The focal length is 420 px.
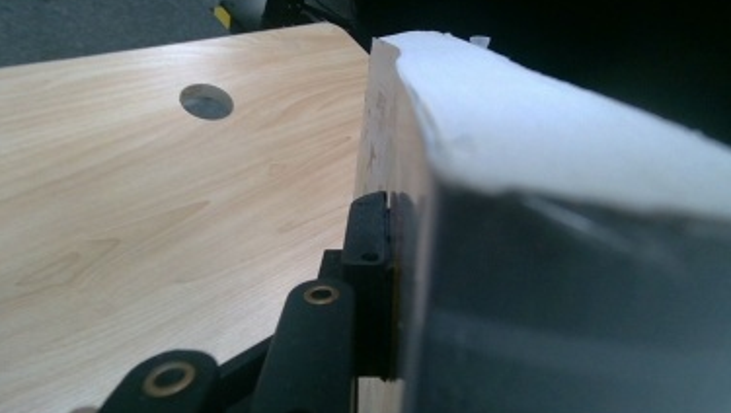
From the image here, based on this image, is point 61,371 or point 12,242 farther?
point 12,242

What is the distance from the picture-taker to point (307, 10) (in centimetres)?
158.1

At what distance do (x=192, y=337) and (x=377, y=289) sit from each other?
0.26 m

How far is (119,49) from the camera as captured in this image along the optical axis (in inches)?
47.74

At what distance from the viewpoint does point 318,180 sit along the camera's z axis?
0.42 meters

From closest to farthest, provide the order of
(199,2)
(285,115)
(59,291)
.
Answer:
(59,291), (285,115), (199,2)

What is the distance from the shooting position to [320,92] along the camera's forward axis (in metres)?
0.49

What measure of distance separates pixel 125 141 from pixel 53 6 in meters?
1.20

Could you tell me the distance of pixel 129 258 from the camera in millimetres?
308

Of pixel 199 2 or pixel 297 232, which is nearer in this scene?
pixel 297 232

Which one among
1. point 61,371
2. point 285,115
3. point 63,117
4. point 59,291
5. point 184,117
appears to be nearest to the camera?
point 61,371

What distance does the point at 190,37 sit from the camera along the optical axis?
1.35m

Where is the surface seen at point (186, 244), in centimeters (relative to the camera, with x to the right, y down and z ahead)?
(-13.7, 2.9, 33.0)

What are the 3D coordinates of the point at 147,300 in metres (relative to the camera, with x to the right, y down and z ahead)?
(-0.150, 0.065, 0.297)

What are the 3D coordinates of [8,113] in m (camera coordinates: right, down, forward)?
(-0.276, -0.072, 0.335)

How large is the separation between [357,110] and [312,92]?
55mm

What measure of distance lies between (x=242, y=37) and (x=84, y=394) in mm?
391

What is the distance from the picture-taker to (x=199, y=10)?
144.4 cm

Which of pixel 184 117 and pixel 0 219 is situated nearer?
pixel 0 219

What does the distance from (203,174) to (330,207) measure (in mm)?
115

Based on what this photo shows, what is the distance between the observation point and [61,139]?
0.34m

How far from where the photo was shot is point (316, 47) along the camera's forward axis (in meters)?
0.54

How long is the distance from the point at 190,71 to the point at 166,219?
0.586ft
